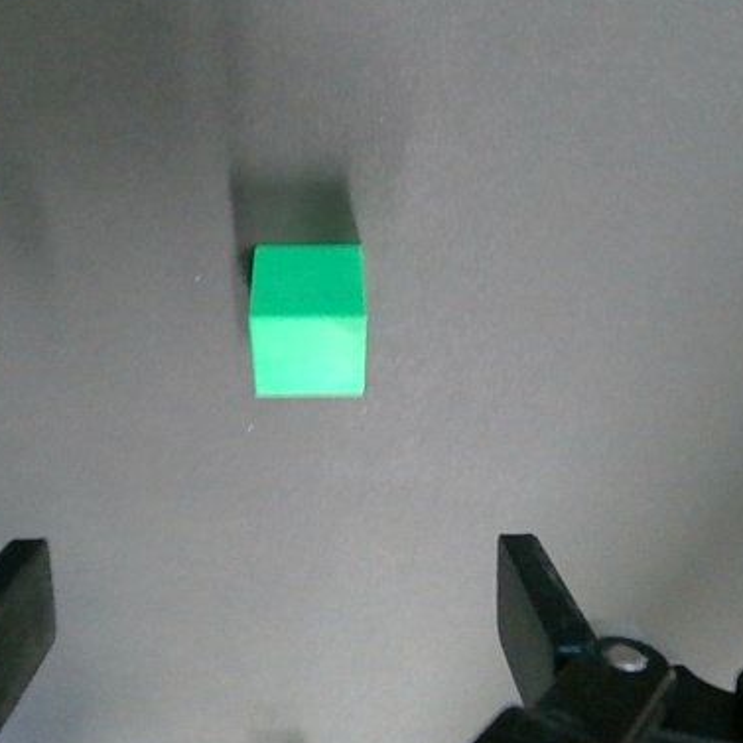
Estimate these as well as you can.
**Question:** Judging by the image, how wide do you think the green cube near (308, 294) is? Use cm. Return JSON.
**Answer:** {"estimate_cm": 3.4}

**Question:** how long is the thing, the green cube near (308, 294)
Use cm. Return JSON.
**Answer:** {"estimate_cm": 4.8}

